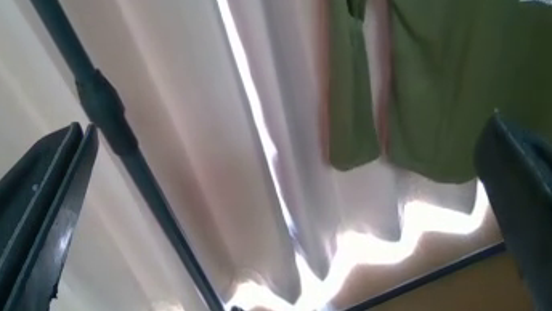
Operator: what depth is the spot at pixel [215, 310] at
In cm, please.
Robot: About 75.6 centimeters.
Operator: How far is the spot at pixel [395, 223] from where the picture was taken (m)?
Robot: About 1.103 meters.
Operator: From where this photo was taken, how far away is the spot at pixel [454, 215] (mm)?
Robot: About 1181 millimeters.
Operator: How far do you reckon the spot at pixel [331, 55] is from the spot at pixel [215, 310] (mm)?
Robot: About 397 millimeters.
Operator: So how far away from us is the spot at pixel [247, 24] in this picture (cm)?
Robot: About 64.2 centimeters.
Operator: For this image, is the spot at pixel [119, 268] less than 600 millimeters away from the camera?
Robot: No.
